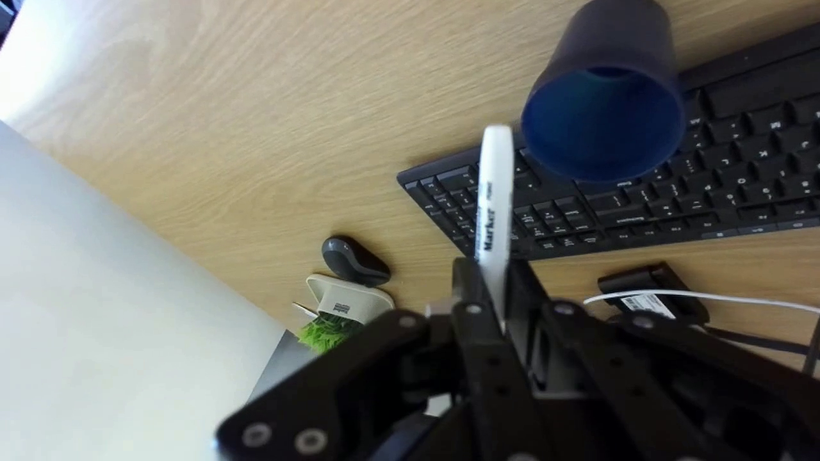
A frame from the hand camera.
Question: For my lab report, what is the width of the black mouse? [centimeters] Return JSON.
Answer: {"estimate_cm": 4.9}

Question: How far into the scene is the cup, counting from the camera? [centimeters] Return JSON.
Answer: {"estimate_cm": 25.6}

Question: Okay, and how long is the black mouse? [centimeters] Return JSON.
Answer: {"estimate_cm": 9.4}

